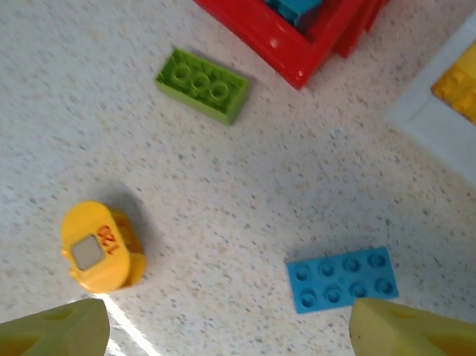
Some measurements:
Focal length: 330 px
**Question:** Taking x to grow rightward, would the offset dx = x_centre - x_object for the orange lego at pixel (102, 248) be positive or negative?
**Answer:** Positive

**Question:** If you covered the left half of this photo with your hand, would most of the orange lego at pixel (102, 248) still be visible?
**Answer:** No

